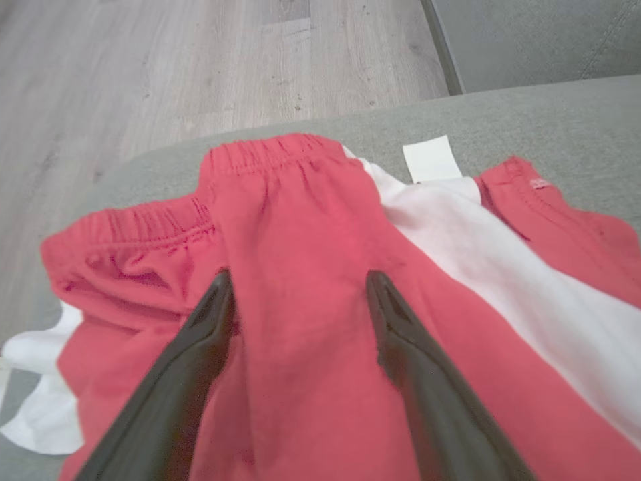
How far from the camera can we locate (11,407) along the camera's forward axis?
0.501ft

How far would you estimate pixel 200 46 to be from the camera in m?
0.88

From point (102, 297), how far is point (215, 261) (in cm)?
4.9

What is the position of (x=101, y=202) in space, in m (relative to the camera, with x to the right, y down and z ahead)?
(-0.142, -0.025, 0.202)

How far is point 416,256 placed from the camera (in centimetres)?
12.1

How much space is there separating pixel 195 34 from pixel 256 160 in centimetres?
100.1

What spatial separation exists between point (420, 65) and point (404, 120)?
2.131 feet

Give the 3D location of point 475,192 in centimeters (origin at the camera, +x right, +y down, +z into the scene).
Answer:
(7.2, -2.2, 15.8)

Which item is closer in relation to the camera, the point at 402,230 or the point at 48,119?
the point at 402,230

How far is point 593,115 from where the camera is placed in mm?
193

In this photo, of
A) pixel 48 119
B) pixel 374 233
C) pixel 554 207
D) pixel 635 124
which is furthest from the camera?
pixel 48 119

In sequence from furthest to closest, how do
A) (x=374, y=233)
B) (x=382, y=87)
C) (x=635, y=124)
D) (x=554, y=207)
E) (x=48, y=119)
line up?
(x=48, y=119)
(x=382, y=87)
(x=635, y=124)
(x=554, y=207)
(x=374, y=233)

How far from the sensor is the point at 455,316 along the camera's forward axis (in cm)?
10.9

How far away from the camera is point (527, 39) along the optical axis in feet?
1.27

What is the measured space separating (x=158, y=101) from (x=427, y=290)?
0.90m

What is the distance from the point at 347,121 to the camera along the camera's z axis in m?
0.22

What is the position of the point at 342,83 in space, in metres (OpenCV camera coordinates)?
(0.048, -0.355, 0.757)

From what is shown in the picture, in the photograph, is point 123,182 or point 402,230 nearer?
point 402,230

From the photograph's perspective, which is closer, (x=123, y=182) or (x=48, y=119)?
(x=123, y=182)

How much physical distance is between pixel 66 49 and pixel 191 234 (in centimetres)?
126.1

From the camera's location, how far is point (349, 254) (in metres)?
0.12

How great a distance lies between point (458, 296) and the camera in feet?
0.37

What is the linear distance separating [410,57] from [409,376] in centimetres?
84.5
